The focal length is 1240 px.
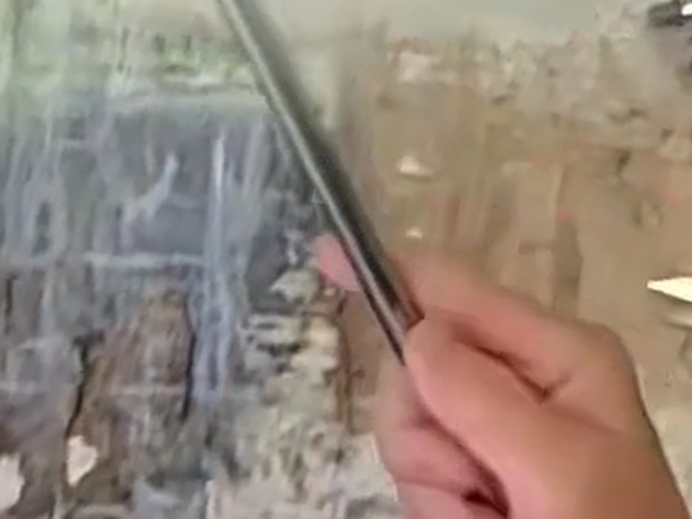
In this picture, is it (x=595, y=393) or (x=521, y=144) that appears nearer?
(x=595, y=393)

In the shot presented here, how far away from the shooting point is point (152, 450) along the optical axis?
0.619 metres

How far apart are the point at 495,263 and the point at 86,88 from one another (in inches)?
9.20

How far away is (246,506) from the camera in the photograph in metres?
0.615

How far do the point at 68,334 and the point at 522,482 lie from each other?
362 mm

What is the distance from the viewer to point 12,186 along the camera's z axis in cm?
64.6

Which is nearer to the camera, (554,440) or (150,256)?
(554,440)

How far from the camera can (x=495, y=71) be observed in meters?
0.668

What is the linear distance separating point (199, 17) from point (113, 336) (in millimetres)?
177

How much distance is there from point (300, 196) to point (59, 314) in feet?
0.450

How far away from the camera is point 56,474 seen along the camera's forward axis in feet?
2.018

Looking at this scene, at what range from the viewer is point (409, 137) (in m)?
0.652

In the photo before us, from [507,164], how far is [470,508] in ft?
1.104

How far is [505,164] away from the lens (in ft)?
2.141

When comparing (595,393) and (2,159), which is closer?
(595,393)

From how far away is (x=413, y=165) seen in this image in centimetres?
65.3

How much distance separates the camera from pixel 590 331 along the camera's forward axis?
32.9cm

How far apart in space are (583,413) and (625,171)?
1.158 ft

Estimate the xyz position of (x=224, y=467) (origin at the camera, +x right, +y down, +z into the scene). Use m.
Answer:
(-0.060, 0.103, 0.619)

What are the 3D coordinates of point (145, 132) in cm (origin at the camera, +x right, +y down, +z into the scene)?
(-10.5, -6.7, 64.9)

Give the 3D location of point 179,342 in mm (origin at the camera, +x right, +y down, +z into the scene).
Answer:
(-84, 42, 630)
